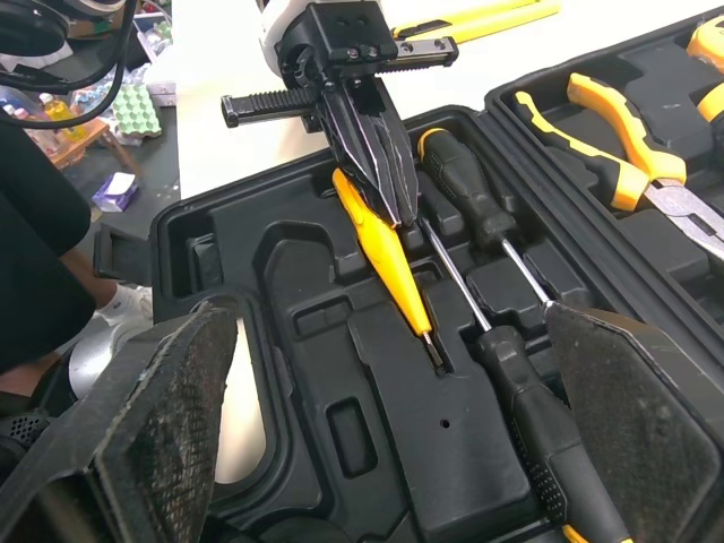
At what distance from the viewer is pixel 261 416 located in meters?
0.17

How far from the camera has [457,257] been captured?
21.0 cm

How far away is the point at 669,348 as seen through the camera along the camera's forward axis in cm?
6.7

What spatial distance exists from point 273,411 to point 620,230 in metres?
0.16

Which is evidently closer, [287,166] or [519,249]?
[519,249]

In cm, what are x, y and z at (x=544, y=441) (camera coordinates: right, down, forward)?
(5.9, 5.5, 14.6)

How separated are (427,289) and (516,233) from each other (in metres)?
0.05

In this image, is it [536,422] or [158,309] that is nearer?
[536,422]

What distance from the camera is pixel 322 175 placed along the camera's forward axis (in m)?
0.25

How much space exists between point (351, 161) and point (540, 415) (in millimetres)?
131

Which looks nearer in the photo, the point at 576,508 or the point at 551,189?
the point at 576,508

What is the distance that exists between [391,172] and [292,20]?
0.284 ft

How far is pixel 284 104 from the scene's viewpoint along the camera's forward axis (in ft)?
0.72

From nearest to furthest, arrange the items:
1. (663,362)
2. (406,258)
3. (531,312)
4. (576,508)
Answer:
(663,362), (576,508), (531,312), (406,258)

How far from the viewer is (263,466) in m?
0.16

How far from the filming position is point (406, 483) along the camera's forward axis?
0.15 m

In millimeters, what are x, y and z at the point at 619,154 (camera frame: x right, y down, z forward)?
(125, -59, 218)

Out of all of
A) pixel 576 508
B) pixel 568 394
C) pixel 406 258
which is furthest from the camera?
pixel 406 258

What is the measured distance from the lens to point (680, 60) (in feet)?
0.80

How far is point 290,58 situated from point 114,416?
0.20 meters

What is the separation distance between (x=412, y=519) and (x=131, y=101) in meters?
1.76

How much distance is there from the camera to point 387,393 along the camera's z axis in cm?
17.0

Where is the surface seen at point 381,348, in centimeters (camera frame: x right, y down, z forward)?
(0.7, 3.0, 18.2)
